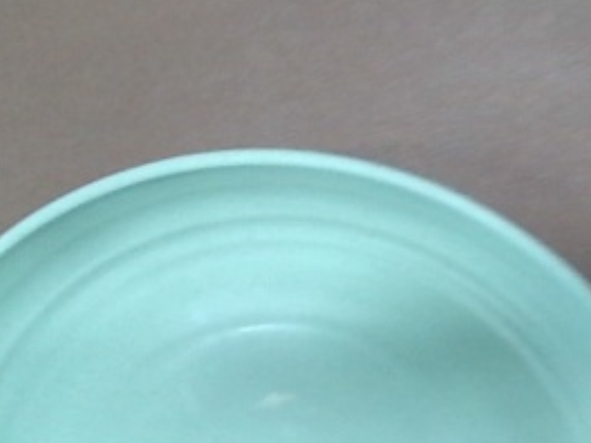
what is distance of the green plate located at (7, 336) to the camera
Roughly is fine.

around 0.21 metres

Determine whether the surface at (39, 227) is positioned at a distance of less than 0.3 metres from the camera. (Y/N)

Y

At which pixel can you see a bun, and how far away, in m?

I can't find the bun in this picture.

